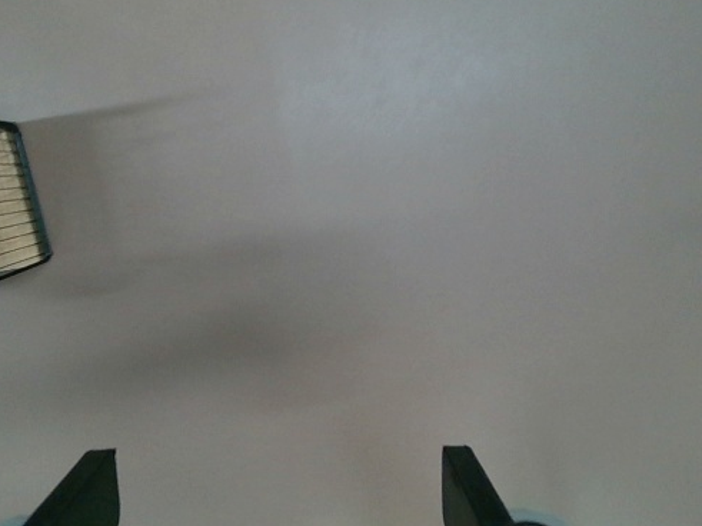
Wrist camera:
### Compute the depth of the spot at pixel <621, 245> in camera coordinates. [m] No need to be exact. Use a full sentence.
The spot at pixel <621, 245> appears at a camera distance of 0.65 m.

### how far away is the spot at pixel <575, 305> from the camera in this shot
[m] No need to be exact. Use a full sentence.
From where the picture was taken, the spot at pixel <575, 305> is about 0.66 m away.

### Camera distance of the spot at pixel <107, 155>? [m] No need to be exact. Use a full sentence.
The spot at pixel <107, 155> appears at a camera distance of 0.60 m.

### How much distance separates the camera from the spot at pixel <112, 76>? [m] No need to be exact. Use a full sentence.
Looking through the camera, the spot at pixel <112, 76> is about 0.58 m away.

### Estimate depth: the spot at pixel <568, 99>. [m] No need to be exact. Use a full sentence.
The camera sees the spot at pixel <568, 99> at a depth of 0.61 m.

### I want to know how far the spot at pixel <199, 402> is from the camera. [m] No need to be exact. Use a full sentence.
Relative to the camera, the spot at pixel <199, 402> sits at a depth of 0.66 m.

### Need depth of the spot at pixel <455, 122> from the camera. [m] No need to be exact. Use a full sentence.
The spot at pixel <455, 122> lies at roughly 0.61 m from the camera.

